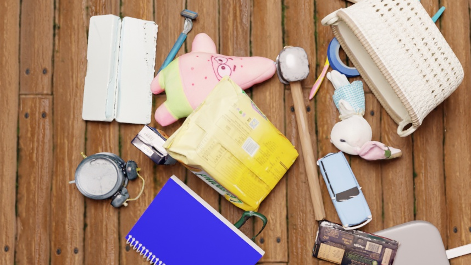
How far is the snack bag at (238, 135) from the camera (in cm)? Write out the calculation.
Opposite edges: (191, 112), (275, 186)
Real size ≈ 19.3 cm
Apparent size = √((275 - 191)² + (186 - 112)²) = 112 px
Focal length ≈ 500 px
Depth = focal length · real size / apparent size = 500 · 19.3 / 112 = 86.2 cm
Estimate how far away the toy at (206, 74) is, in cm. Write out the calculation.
Opposite edges: (154, 116), (274, 62)
Real size ≈ 24.1 cm
Apparent size = √((274 - 154)² + (116 - 62)²) = 132 px
Depth = focal length · real size / apparent size = 500 · 24.1 / 132 = 91.3 cm
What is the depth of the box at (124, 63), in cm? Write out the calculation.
Opposite edges: (126, 16), (119, 122)
Real size ≈ 19.9 cm
Apparent size = √((126 - 119)² + (122 - 16)²) = 106 px
Depth = focal length · real size / apparent size = 500 · 19.9 / 106 = 93.9 cm
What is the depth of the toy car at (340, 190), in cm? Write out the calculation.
Opposite edges: (328, 153), (360, 227)
Real size ≈ 14.8 cm
Apparent size = √((360 - 328)² + (227 - 153)²) = 81 px
Depth = focal length · real size / apparent size = 500 · 14.8 / 81 = 91.4 cm
